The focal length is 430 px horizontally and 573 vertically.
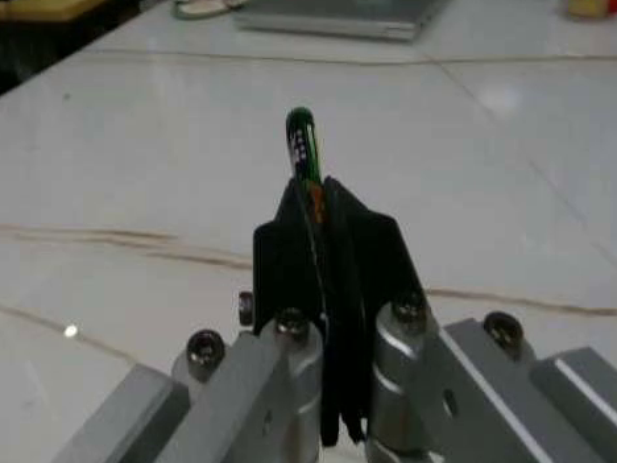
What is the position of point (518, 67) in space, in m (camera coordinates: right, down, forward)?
(0.218, -0.128, 0.459)

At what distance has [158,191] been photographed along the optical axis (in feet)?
1.354

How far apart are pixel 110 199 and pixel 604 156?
1.428ft

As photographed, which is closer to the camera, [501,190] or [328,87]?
[501,190]

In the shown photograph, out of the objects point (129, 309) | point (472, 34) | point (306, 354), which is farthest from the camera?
point (472, 34)

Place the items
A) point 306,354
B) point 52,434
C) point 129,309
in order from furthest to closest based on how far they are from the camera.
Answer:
point 129,309, point 52,434, point 306,354

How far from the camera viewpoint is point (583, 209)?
1.035ft

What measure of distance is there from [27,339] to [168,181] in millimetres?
167

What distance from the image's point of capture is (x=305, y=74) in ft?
1.748

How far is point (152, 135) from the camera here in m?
0.496

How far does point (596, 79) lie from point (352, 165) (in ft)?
0.789

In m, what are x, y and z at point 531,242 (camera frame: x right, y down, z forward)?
(0.150, 0.005, 0.303)

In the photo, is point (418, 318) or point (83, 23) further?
point (83, 23)

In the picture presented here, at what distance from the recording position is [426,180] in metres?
0.362

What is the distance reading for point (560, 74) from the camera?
438 millimetres

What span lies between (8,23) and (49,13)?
335mm

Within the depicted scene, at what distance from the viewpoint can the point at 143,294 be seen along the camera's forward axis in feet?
1.061

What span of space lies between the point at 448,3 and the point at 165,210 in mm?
458

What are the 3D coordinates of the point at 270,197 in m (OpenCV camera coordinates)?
(-0.033, -0.023, 0.380)

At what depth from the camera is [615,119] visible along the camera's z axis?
1.237ft

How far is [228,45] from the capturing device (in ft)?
2.143

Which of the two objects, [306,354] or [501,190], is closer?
[306,354]

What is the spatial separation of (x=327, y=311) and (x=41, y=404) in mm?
261
